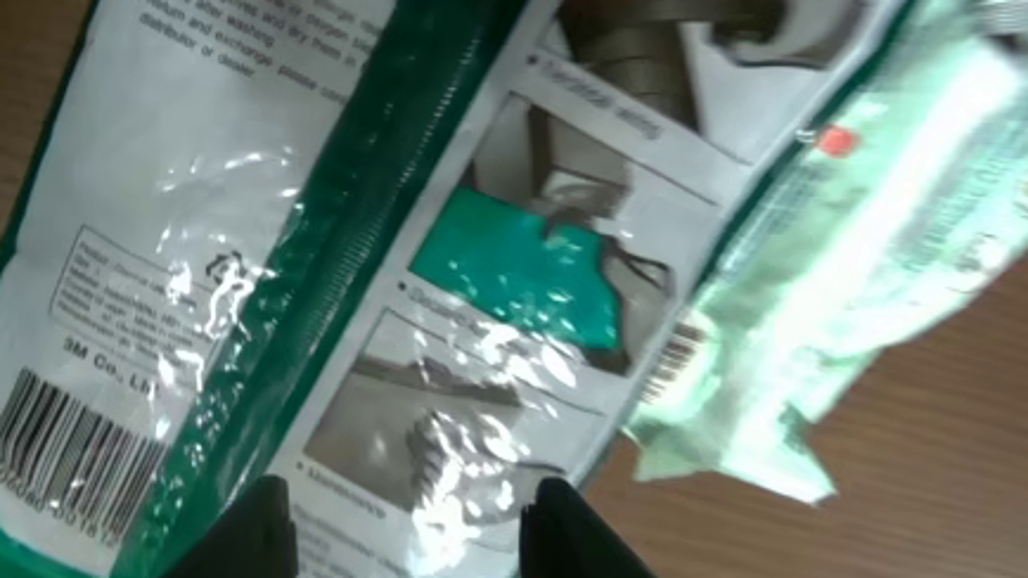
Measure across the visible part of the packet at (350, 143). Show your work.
True size ≈ 12.5 cm
Opposite edges: (83, 38), (694, 278)
Apparent size = √((694 - 83)² + (278 - 38)²) = 656 px
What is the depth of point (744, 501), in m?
0.214
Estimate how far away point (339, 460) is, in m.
0.162
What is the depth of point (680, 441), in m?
0.177
